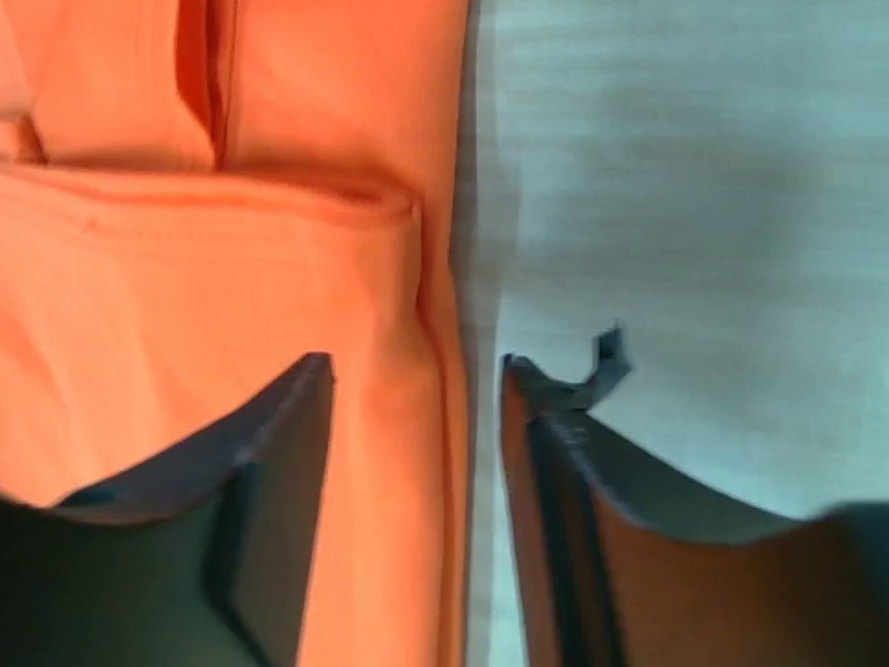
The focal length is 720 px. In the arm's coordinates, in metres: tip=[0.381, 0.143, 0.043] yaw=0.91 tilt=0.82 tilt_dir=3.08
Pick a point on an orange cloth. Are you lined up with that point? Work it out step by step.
Orange cloth: at (180, 59)
Where the gripper would land if it went straight down: (467, 344)
Gap right in the image ≈ -0.071 m
Gap up in the image ≈ 0.065 m
Image right, in the arm's axes = (cos(yaw), sin(yaw)) = (cos(0.91), sin(0.91)) = (0.614, 0.790)
Image up, in the arm's axes = (-sin(yaw), cos(yaw)) = (-0.790, 0.614)
Move = gap right · image right + gap up · image up = -0.071 · (0.614, 0.790) + 0.065 · (-0.790, 0.614) = (-0.095, -0.016) m
New position = tip + move = (0.381, 0.143) + (-0.095, -0.016) = (0.286, 0.127) m
Length of the move = √((-0.095)² + (-0.016)²) = 0.096 m
Lined up (within 0.02 m)? 0.096 ≥ 0.02, so no
